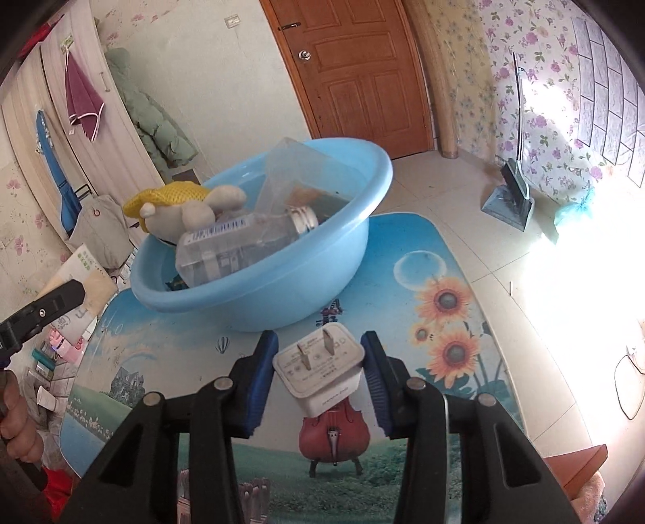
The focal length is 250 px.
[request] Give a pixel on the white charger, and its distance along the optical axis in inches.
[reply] x=323, y=363, 4.0 inches
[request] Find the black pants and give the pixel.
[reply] I can't see the black pants here.
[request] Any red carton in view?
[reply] No
